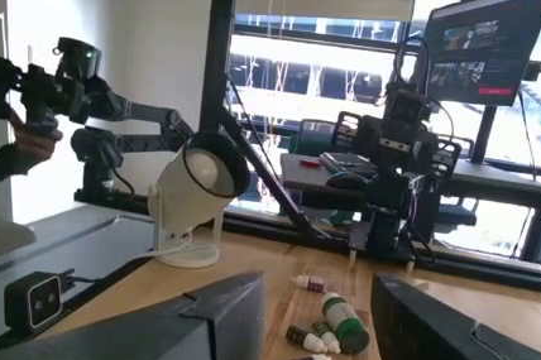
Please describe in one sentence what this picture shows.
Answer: The picture shows a wooden work surface with several small bottles and a white lamp on it, with dark robotic arms, a desk and a monitor near large windows behind, and two dark gripper fingers in the foreground.
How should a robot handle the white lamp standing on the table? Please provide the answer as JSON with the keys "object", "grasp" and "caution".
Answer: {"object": "white lamp", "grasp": "Hold it gently by its base or outer housing.", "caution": "Avoid touching the bulb, which may be hot or fragile, and do not pull on the cord."}
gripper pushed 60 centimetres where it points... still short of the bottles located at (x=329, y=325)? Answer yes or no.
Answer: No
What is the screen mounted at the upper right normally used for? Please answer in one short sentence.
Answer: It is normally used to display visual information from a computer.
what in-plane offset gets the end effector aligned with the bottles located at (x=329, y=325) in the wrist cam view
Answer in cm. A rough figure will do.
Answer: right by 4, down by 24
